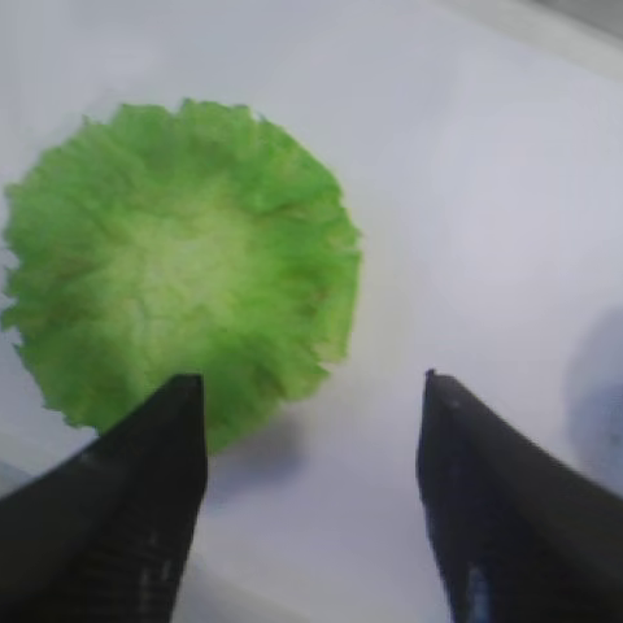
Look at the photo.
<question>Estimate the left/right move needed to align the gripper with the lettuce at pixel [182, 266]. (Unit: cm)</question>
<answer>left by 4.2 centimeters</answer>
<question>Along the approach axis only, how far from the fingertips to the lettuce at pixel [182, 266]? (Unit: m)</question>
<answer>0.092 meters</answer>
